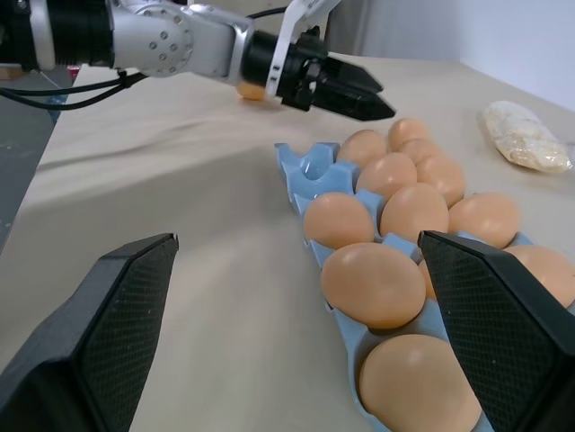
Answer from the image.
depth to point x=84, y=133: 14.6 in.
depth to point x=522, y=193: 14.5 in.
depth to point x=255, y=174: 13.4 in.
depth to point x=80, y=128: 14.9 in.
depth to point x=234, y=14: 11.7 in.
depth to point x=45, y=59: 9.7 in.
